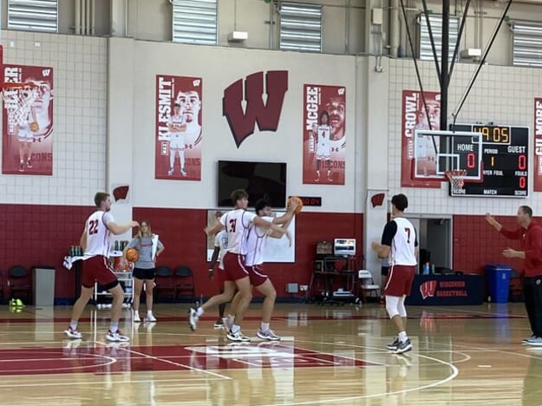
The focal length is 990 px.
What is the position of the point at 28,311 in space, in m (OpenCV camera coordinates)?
(-5.02, 2.25, 20.51)

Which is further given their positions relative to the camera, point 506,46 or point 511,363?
point 506,46

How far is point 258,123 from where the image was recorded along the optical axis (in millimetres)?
24489

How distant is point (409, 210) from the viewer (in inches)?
1019

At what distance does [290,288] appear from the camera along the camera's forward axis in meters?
24.8

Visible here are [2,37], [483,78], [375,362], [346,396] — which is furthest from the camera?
[483,78]

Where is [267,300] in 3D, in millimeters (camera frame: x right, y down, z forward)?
(-47, 1320, 13419)

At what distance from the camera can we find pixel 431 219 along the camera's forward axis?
26.4 m

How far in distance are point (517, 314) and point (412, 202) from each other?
5.25 meters

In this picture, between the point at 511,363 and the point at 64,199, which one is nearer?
the point at 511,363

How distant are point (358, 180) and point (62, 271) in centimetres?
779

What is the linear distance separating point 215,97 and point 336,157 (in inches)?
137

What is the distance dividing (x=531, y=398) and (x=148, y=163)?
1616 cm

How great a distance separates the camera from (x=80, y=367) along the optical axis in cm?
1035

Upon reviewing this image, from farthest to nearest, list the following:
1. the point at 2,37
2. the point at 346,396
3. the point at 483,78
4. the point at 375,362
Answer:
the point at 483,78
the point at 2,37
the point at 375,362
the point at 346,396

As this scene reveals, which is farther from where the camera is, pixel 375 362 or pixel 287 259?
pixel 287 259

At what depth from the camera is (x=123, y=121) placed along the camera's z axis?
2324cm

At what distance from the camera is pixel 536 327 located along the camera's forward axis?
13.7 metres

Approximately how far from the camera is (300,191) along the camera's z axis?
24.9 metres

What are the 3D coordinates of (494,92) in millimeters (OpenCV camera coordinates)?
(5954, -2943, 26395)

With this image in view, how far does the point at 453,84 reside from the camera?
26.1 meters

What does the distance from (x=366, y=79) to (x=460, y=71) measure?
2.73 meters

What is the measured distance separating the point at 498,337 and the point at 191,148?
35.5ft
